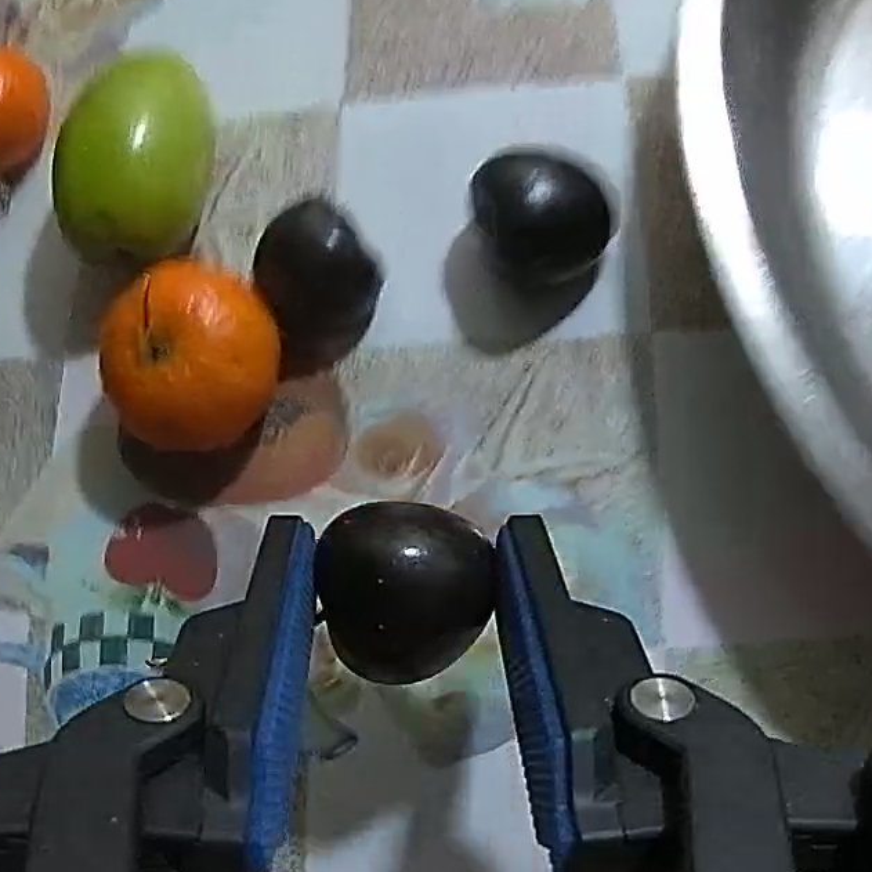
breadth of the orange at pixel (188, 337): 3.5 cm
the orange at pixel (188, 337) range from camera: 15.2 cm
